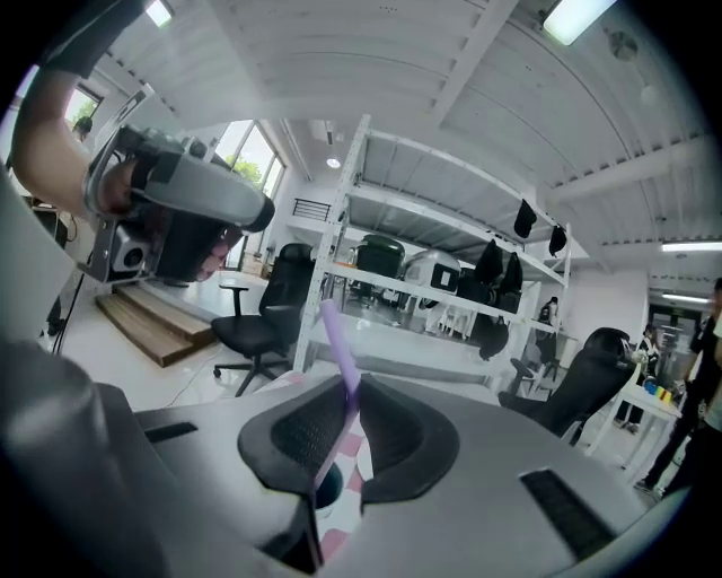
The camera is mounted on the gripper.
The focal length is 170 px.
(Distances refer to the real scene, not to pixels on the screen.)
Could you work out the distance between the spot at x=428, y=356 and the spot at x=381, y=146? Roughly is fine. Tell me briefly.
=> Straight line: 1337 mm.
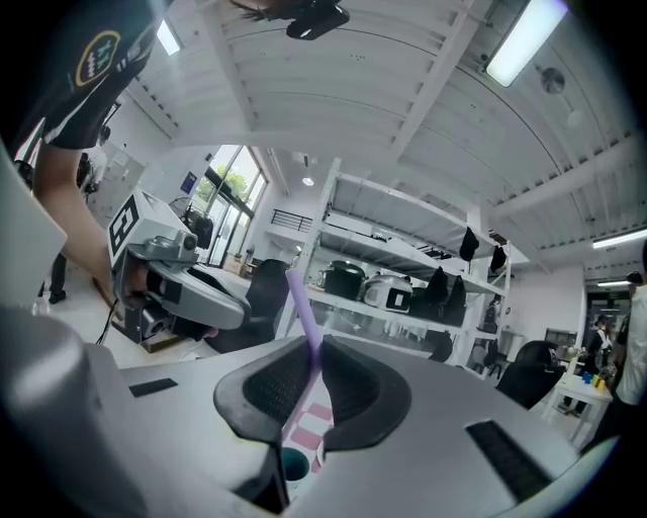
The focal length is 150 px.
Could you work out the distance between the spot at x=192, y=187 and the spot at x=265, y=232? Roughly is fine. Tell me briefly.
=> Straight line: 4222 mm.
